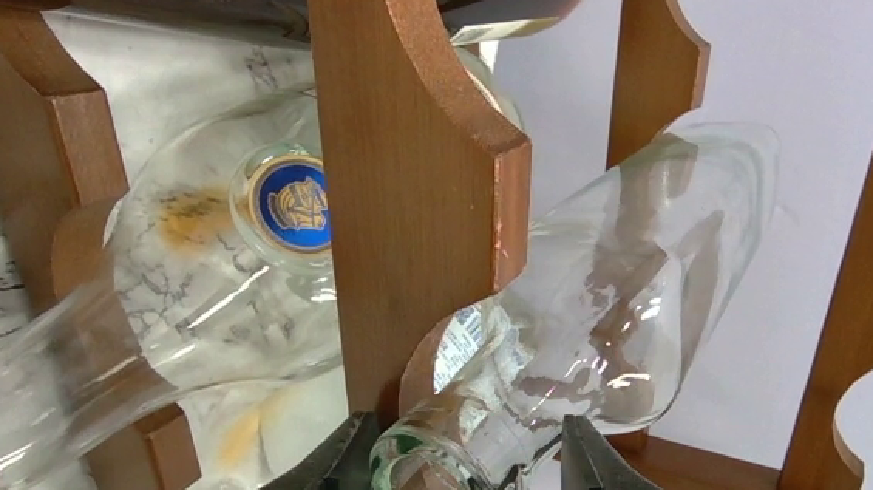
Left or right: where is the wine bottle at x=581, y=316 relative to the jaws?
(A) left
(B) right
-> (B)
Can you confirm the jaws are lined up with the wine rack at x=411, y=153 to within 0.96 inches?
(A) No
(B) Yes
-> (A)
